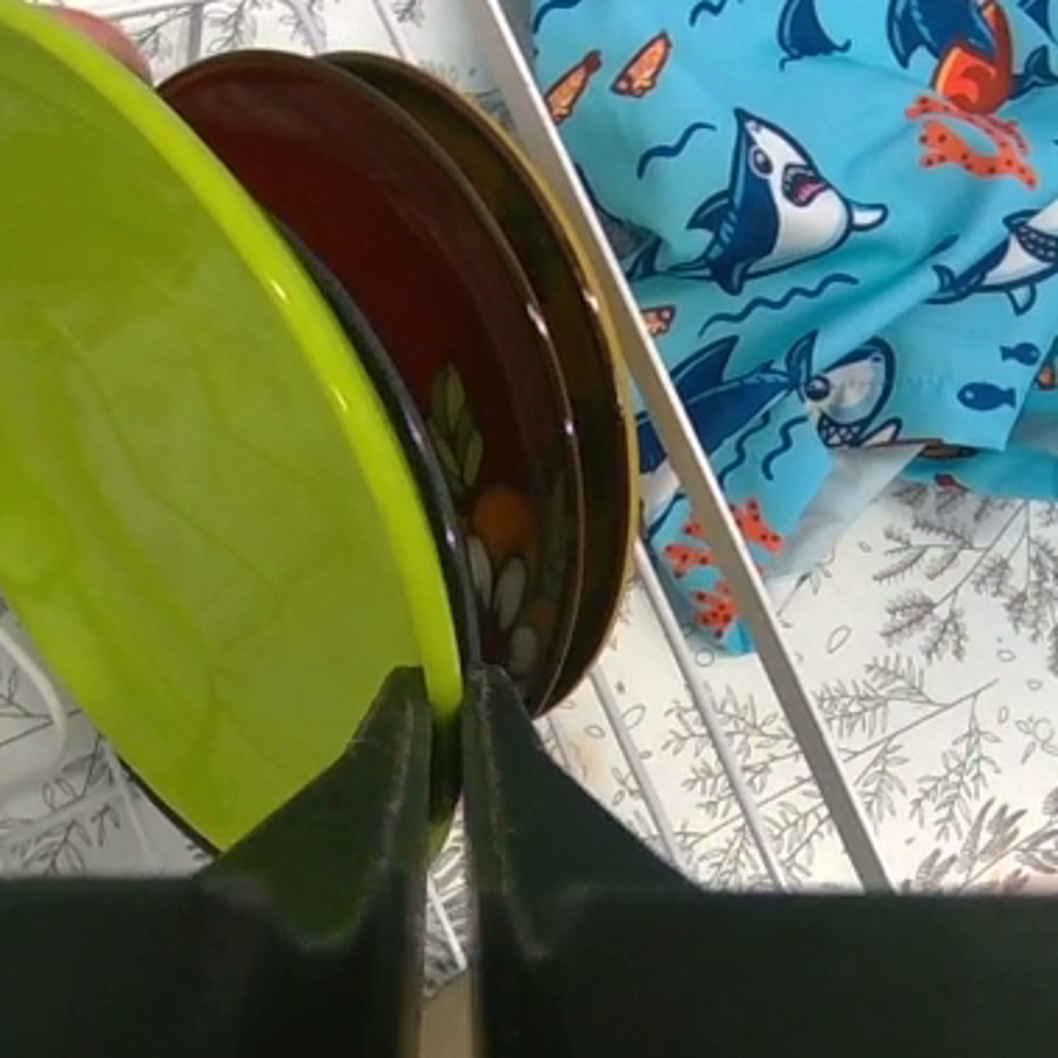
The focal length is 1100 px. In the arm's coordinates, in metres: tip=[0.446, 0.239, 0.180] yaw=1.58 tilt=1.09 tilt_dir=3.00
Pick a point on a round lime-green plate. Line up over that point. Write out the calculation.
Round lime-green plate: at (185, 492)
Where the gripper would land: (291, 730)
Offset right in the picture: about -0.035 m
Offset up in the picture: about 0.036 m
Picture right, in the arm's axes = (cos(yaw), sin(yaw)) = (cos(1.58), sin(1.58)) = (-0.009, 1.000)
Picture up, in the arm's axes = (-sin(yaw), cos(yaw)) = (-1.000, -0.009)
Move = offset right * picture right + offset up * picture up = -0.035 * (-0.009, 1.000) + 0.036 * (-1.000, -0.009) = (-0.036, -0.035) m
Target = tip + move = (0.446, 0.239) + (-0.036, -0.035) = (0.410, 0.204) m
Distance to move = sqrt((-0.036)^2 + (-0.035)^2) = 0.050 m
Lined up already (within 0.02 m)? 0.050 >= 0.02, so no
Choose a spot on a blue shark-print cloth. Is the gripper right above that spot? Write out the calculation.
Blue shark-print cloth: at (897, 152)
Where the gripper would land: (291, 730)
Offset right in the picture: about 0.167 m
Offset up in the picture: about 0.171 m
Picture right, in the arm's axes = (cos(yaw), sin(yaw)) = (cos(1.58), sin(1.58)) = (-0.009, 1.000)
Picture up, in the arm's axes = (-sin(yaw), cos(yaw)) = (-1.000, -0.009)
Move = offset right * picture right + offset up * picture up = 0.167 * (-0.009, 1.000) + 0.171 * (-1.000, -0.009) = (-0.173, 0.165) m
Target = tip + move = (0.446, 0.239) + (-0.173, 0.165) = (0.273, 0.404) m
Distance to move = sqrt((-0.173)^2 + 0.165^2) = 0.239 m
Lined up (within 0.02 m)? 0.239 >= 0.02, so no
